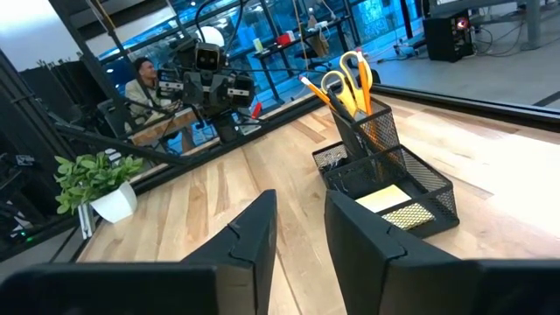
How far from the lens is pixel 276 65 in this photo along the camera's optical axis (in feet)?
15.25

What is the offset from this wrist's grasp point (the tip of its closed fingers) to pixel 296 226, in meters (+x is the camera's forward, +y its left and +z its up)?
(0.268, -0.012, -0.073)

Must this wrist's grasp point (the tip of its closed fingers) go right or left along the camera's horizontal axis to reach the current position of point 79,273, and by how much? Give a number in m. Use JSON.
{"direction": "left", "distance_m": 0.034}

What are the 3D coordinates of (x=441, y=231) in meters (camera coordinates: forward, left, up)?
(0.281, -0.161, -0.074)

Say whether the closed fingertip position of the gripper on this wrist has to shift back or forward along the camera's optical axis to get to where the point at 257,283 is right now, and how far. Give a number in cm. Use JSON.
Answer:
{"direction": "back", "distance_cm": 4.8}

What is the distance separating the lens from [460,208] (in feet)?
0.97

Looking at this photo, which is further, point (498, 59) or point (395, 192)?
point (498, 59)

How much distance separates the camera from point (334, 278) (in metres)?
0.28

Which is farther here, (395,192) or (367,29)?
(367,29)

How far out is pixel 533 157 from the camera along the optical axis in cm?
31.7

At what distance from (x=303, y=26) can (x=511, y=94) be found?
3130 millimetres

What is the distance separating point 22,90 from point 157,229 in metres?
0.41

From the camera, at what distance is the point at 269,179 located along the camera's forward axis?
1.711ft

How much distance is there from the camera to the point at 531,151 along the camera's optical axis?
325mm

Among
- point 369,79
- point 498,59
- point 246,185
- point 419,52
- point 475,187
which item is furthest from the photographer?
point 419,52

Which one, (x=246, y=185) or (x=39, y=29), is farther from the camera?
(x=39, y=29)

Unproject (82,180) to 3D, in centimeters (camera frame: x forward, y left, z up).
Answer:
(55.8, 38.8, -4.7)

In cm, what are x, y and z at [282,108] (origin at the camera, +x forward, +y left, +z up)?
(84.9, -0.8, 14.5)

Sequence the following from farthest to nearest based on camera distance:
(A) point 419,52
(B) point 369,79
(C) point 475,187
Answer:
(A) point 419,52 > (B) point 369,79 > (C) point 475,187

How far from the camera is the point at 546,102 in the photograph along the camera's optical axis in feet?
6.32

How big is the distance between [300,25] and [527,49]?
2.89m

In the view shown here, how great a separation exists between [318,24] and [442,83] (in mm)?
2366

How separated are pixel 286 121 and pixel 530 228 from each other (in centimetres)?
58.5

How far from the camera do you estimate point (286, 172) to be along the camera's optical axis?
520 millimetres

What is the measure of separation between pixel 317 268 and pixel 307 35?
472.9 centimetres

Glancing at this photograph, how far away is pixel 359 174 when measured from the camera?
1.198ft

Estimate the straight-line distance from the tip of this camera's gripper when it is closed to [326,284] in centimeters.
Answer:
20.3
